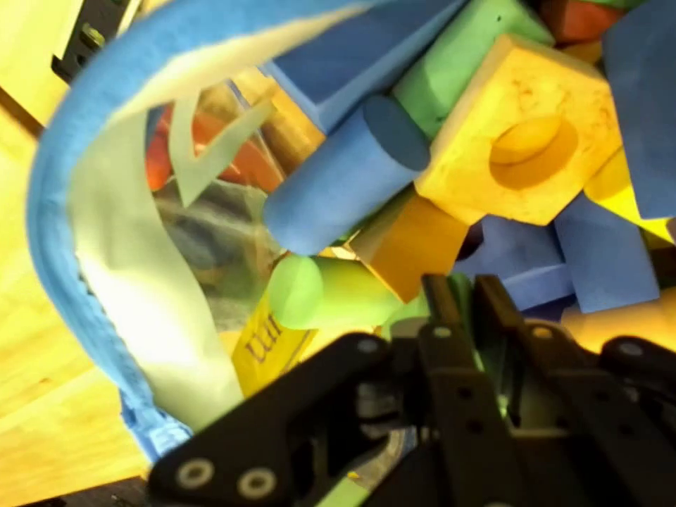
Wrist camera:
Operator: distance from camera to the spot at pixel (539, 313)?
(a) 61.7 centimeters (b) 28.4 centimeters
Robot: (b) 28.4 centimeters
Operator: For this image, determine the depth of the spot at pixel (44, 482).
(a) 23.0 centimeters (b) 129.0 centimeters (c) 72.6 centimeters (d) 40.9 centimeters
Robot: (b) 129.0 centimeters
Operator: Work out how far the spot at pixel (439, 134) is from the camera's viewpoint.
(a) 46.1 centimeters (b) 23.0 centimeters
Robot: (b) 23.0 centimeters
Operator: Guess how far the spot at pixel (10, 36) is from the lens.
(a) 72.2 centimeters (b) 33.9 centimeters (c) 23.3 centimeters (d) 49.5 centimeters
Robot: (d) 49.5 centimeters
